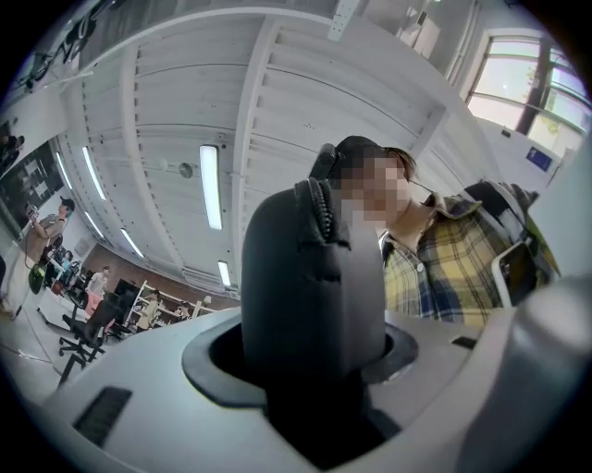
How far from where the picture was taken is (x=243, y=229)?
2450 mm

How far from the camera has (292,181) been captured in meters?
1.811

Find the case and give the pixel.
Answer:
(310, 297)
